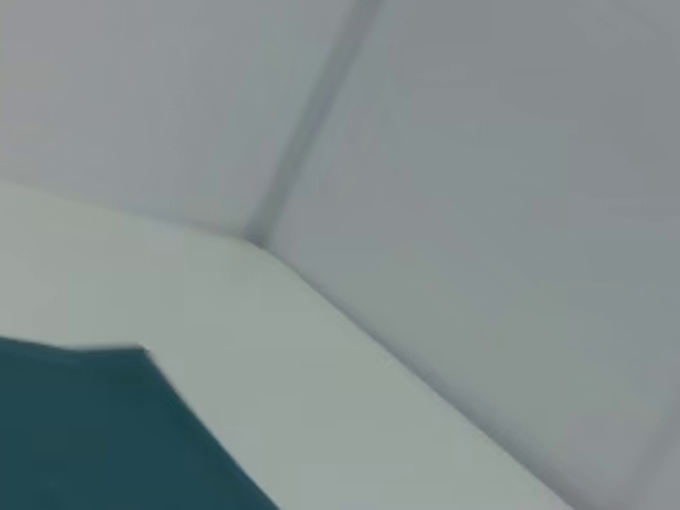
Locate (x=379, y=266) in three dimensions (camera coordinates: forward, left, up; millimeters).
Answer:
(1104, -30, -9)

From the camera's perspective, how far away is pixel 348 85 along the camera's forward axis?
3.776 ft

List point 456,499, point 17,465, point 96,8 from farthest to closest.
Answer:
point 96,8 > point 456,499 > point 17,465

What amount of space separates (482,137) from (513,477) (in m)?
0.25

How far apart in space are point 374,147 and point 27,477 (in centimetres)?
55.8

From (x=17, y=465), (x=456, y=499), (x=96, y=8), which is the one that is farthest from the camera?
(x=96, y=8)

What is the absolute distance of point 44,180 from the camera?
41.08 inches

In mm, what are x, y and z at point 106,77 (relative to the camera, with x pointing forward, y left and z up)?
(1036, 166, 126)

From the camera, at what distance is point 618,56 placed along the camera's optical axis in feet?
3.24

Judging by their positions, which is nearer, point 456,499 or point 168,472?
point 168,472

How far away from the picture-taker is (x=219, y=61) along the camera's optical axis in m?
1.09

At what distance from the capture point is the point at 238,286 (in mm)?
1066

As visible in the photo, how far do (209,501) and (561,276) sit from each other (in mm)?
386

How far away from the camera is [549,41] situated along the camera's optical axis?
102.8 centimetres

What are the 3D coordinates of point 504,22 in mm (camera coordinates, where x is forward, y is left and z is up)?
(1056, -115, 164)

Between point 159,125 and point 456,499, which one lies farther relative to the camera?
point 159,125

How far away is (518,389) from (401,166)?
0.20 meters

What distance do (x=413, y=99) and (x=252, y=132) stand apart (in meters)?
0.13

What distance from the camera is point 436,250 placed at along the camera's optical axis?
3.505 ft

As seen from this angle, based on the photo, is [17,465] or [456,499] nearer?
[17,465]

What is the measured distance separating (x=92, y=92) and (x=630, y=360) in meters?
0.41

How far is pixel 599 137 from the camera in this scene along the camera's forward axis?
3.245 ft

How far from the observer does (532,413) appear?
3.262ft
